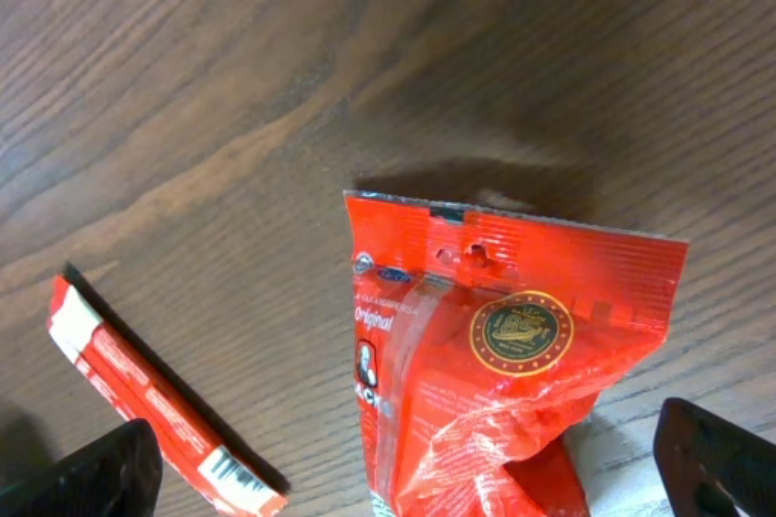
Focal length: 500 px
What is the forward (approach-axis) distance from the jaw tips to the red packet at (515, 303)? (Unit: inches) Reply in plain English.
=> Close to 1.9 in.
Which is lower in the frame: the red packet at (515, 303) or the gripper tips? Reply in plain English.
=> In the frame, the gripper tips appear lower than the red packet at (515, 303).
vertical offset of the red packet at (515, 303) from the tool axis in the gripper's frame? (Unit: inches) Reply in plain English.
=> Target offset 0.3 in up.
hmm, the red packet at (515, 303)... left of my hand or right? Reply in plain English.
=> Right, as far as I can tell.
